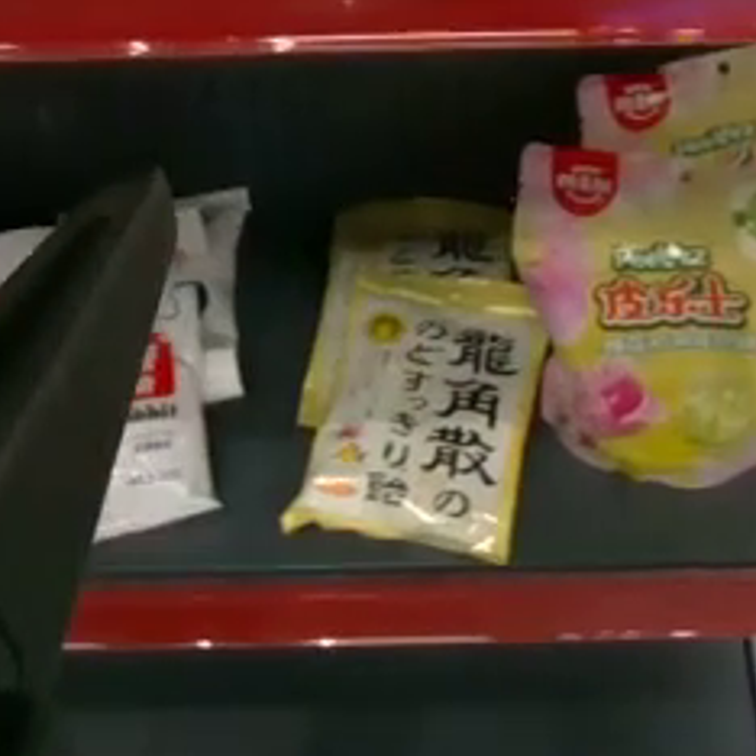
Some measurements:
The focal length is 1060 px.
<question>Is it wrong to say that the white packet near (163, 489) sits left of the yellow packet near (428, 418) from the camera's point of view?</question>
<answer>No</answer>
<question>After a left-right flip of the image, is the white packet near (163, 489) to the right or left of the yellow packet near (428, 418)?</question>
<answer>Right</answer>
